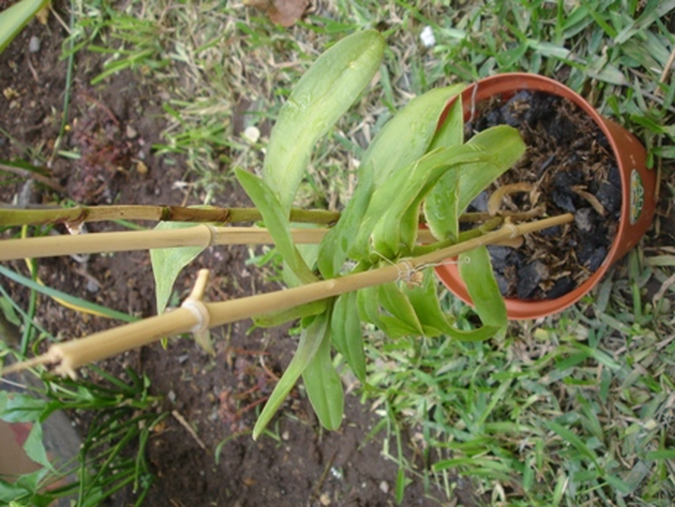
need width of the terracotta pot @ 630,188 144 millimetres
Find the real distance, not the image one, between the terracotta pot @ 630,188 and the broad green leaf @ 381,169. 153 millimetres
